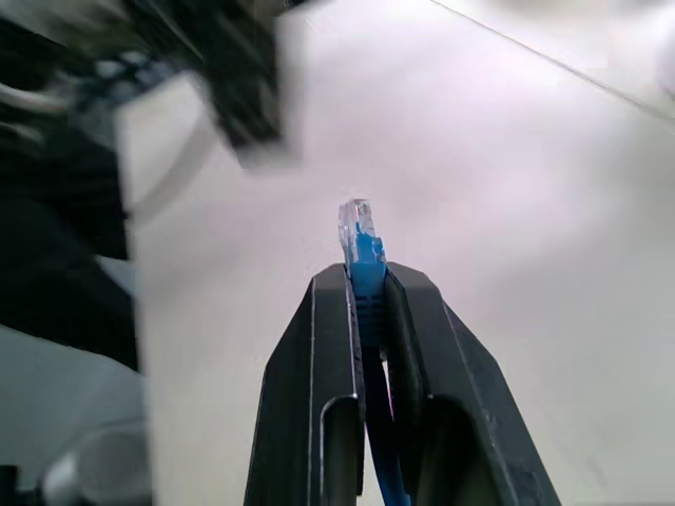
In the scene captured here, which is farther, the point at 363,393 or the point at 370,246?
the point at 370,246

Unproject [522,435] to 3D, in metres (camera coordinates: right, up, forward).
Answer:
(0.027, -0.026, 0.058)

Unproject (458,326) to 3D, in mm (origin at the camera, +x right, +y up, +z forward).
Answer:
(21, -12, 70)

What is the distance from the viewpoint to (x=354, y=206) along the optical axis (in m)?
0.114

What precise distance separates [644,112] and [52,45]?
363 mm

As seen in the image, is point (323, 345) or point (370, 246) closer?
point (323, 345)

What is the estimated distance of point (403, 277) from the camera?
83 millimetres

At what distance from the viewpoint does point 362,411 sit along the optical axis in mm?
58

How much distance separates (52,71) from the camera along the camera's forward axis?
0.213 meters

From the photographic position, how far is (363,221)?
0.340 feet

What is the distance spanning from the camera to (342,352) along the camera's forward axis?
6.2 cm

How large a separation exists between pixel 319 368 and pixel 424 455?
21 millimetres

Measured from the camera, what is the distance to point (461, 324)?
0.072 m

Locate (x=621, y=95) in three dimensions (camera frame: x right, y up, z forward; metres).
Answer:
(0.208, 0.113, 0.295)

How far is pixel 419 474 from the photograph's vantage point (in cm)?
6.3

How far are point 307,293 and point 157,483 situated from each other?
0.219 meters

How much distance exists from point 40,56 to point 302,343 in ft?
0.752

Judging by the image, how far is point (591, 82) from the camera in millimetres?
311

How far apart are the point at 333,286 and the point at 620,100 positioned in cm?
31.8

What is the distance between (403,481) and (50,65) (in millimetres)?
251
